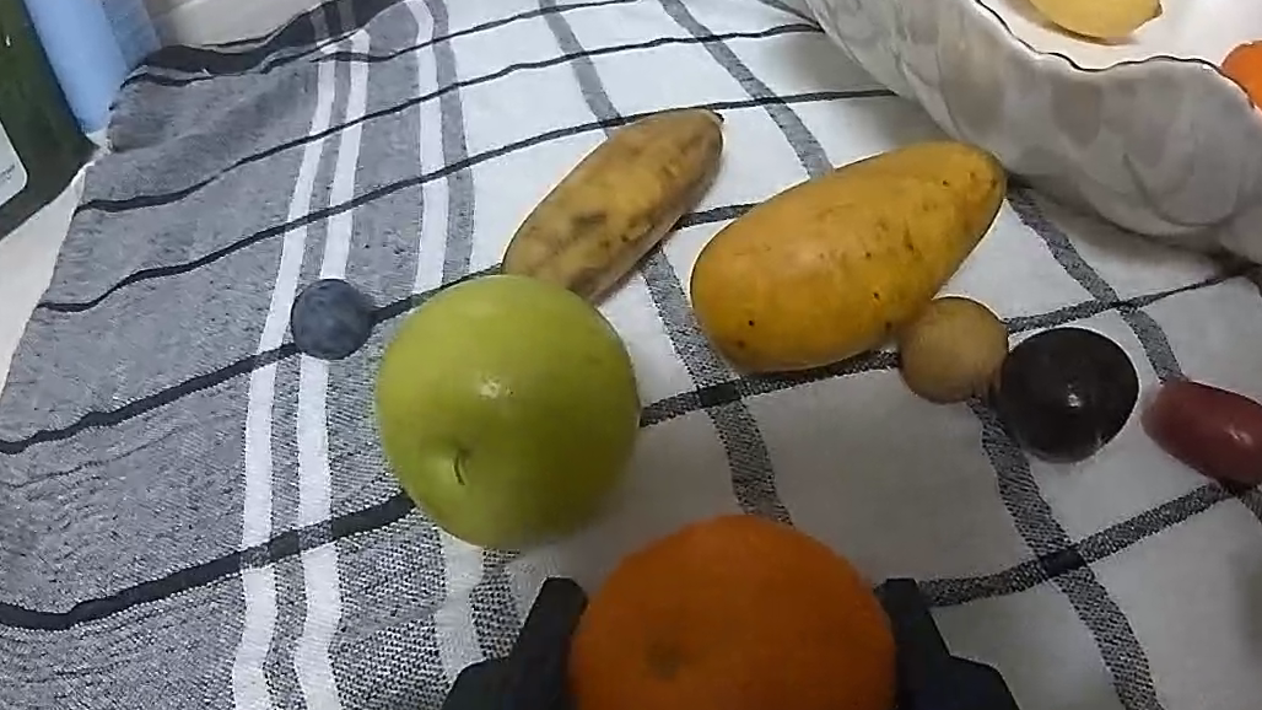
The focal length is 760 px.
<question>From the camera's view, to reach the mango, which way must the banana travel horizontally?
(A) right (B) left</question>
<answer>A</answer>
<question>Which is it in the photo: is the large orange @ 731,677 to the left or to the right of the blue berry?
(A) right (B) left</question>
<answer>A</answer>
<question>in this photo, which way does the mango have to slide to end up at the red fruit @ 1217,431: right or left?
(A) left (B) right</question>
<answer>B</answer>
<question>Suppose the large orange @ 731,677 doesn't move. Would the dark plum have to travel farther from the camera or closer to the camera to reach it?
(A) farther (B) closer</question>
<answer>B</answer>
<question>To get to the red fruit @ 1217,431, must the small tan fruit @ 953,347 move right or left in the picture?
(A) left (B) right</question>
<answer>B</answer>
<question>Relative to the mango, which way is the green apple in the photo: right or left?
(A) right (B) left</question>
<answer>B</answer>
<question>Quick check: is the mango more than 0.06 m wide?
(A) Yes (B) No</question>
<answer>B</answer>
